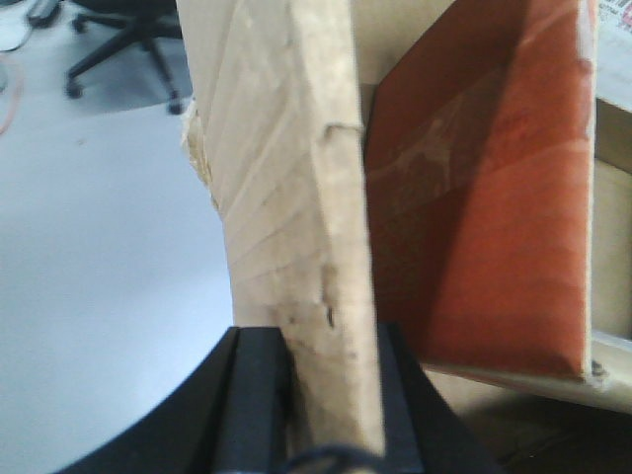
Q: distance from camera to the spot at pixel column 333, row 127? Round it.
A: 8 centimetres
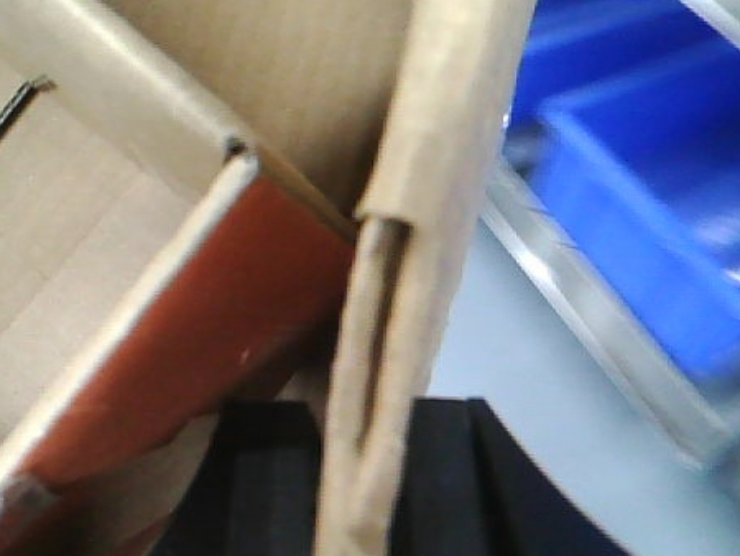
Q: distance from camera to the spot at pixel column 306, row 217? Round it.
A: 10 centimetres
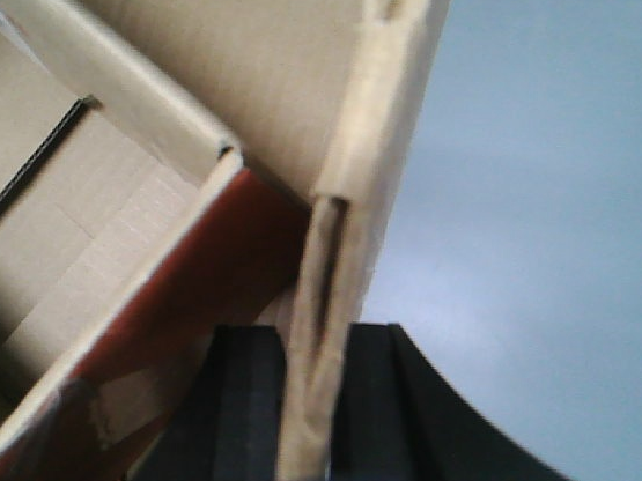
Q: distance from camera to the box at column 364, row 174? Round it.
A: 8 centimetres
